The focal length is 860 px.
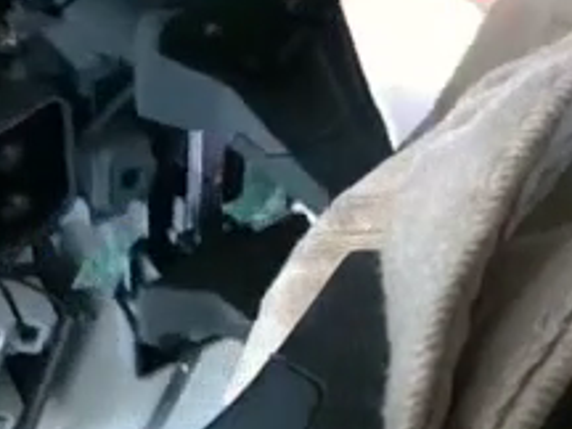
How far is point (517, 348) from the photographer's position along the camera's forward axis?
0.08 meters

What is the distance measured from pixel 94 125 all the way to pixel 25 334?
3.05 metres

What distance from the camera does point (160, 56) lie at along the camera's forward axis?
20.2 cm

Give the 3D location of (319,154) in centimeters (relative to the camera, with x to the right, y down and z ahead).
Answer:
(0.8, -1.4, 19.8)

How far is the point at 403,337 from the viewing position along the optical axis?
77 mm

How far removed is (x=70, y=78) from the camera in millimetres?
234

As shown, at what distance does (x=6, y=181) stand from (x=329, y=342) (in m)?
0.17

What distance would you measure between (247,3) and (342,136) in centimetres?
4.2

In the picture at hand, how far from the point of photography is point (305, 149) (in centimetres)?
19.7

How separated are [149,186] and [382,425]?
0.643 feet

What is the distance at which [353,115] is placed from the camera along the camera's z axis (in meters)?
0.21

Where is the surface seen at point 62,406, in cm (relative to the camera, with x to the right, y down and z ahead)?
(-89.2, 76.2, 352.1)

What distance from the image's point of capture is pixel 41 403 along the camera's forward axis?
3415mm

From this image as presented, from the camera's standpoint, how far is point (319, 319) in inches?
3.33

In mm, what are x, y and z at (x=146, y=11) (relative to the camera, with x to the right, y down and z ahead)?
(-34, -50, 207)

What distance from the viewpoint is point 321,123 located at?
8.02 inches
